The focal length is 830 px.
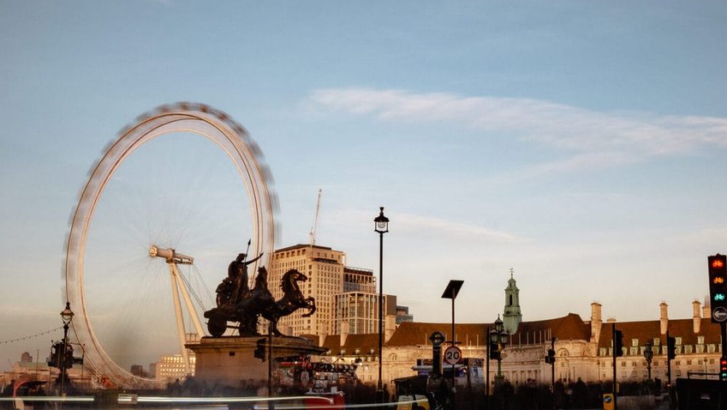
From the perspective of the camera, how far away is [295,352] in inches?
2029

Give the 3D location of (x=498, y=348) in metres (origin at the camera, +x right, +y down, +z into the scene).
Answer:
(8.31, 8.83, 50.31)

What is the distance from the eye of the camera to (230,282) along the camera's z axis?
57805mm

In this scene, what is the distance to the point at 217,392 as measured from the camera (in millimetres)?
47117

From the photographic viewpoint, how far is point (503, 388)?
50.4 metres

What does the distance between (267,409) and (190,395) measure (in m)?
15.7

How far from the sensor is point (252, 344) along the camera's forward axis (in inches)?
2030

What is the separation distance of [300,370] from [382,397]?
5130 mm

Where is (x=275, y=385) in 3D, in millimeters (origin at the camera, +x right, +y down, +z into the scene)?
(-4897, 10073, 45829)

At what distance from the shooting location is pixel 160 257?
2189 inches

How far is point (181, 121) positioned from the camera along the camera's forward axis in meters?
54.0

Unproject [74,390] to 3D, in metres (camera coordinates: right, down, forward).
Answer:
(-26.17, 16.90, 75.10)

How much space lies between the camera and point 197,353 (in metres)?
54.1

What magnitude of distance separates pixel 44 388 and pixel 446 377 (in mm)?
48531

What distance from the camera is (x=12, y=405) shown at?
53620 mm
